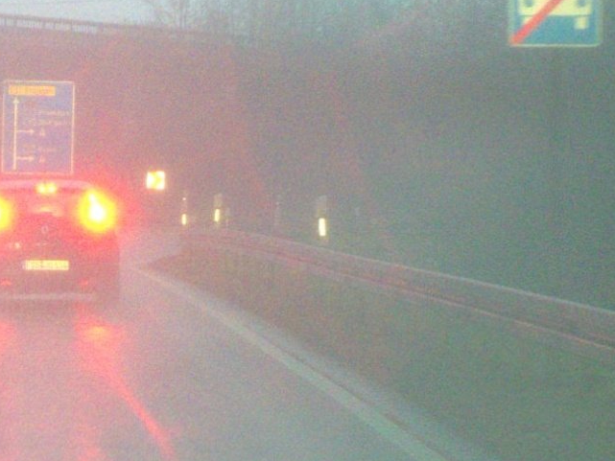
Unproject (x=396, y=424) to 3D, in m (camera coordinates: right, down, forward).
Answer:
(0.59, 1.28, 22.01)

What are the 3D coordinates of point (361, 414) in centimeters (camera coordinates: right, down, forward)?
(36, 122, 2197)

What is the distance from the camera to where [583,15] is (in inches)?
863

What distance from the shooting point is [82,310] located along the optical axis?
1394 inches

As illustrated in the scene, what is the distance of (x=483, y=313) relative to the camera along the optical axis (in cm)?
2212

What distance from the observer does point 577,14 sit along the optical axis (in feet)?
72.0

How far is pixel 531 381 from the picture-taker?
2203 centimetres

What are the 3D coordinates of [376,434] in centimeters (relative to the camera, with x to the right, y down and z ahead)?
(46, 135, 2200)

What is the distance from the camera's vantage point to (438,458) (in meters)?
22.0

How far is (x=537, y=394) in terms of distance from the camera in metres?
21.9

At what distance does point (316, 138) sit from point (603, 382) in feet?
8.19

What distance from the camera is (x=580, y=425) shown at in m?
21.9

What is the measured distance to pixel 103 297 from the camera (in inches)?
1399
